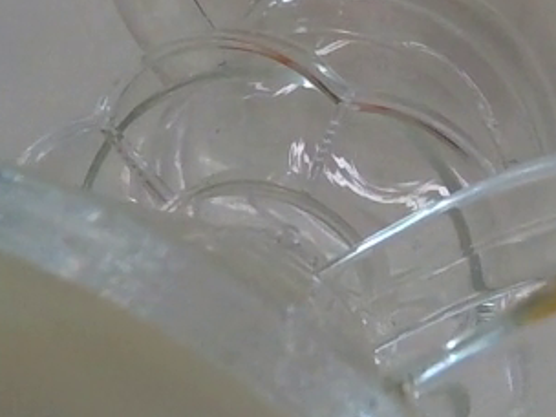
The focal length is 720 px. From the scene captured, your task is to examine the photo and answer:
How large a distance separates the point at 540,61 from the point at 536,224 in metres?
0.068

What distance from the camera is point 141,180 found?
173 millimetres

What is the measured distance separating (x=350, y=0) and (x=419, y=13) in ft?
0.068

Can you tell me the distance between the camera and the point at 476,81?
19.7 cm

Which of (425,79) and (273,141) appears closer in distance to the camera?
(273,141)

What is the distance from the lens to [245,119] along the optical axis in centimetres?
16.0

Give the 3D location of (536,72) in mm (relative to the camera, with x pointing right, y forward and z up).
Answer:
(73, 192, 38)

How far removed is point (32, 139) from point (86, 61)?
3.6 centimetres

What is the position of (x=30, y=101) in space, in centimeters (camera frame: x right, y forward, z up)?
(-8.2, 25.5, 3.7)

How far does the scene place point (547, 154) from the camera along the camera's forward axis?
196mm

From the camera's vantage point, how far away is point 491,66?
0.196m

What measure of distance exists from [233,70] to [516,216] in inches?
2.71

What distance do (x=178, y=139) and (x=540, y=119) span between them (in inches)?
3.96

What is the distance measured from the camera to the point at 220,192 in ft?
0.541

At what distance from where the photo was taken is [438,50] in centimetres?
19.9

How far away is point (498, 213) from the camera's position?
0.472ft

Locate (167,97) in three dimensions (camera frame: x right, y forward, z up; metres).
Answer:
(-0.024, 0.166, 0.025)

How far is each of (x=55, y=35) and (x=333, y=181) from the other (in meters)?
0.131

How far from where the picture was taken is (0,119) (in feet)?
0.856
